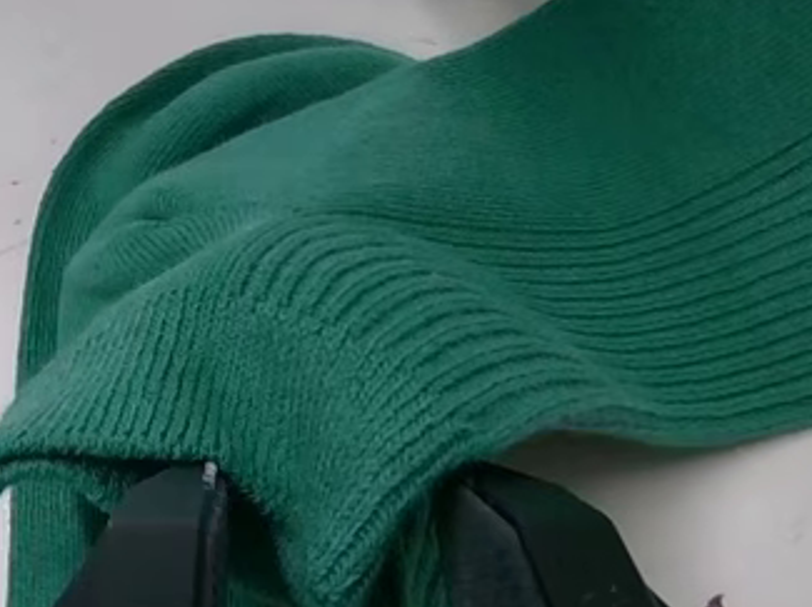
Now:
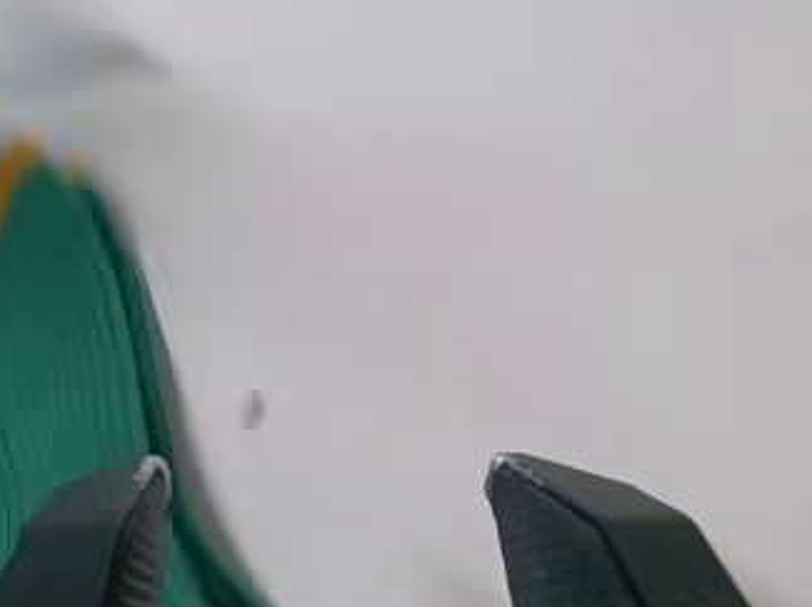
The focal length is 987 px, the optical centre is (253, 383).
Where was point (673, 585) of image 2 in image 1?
on the gripper
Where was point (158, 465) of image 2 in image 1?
on the gripper
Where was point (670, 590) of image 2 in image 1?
on the gripper
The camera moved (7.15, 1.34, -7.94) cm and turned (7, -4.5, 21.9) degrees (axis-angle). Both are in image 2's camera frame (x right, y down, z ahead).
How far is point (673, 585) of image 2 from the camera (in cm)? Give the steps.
In image 1: it moves with the camera, so can't triangulate
Estimated depth: about 6.9 cm
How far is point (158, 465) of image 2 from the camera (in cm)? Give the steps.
In image 1: it moves with the camera, so can't triangulate
Estimated depth: about 10.3 cm
